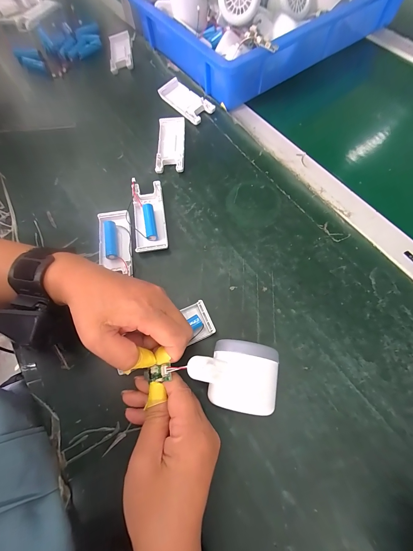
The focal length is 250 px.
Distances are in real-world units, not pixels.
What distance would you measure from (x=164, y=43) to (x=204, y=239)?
0.455 m

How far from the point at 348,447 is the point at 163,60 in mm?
611

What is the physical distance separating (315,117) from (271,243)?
50.0 centimetres

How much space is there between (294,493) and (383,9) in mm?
715

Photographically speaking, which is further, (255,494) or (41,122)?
(41,122)

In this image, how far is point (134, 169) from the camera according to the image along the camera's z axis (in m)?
0.360

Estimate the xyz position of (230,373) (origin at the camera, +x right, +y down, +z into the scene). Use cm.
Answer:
(2.0, 8.3, 20.9)

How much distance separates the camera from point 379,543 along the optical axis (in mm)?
201

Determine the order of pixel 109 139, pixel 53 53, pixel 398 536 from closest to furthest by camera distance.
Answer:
pixel 398 536 < pixel 109 139 < pixel 53 53

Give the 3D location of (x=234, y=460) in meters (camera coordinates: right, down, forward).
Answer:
(0.026, 0.169, 0.225)

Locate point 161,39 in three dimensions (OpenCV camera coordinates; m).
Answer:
(-0.087, -0.458, 0.480)

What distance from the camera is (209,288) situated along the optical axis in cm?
29.3

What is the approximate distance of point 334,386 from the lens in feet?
0.815

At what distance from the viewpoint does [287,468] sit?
0.224 metres

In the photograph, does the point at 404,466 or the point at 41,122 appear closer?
the point at 404,466

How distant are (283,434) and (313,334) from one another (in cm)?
10.3

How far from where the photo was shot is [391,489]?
217mm

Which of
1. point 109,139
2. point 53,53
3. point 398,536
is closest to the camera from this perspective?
point 398,536

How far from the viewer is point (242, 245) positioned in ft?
1.027

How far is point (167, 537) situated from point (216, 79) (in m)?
0.517

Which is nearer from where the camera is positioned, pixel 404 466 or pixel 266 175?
pixel 404 466

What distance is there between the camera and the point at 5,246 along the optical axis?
0.817 ft

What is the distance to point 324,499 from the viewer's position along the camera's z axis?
213 millimetres
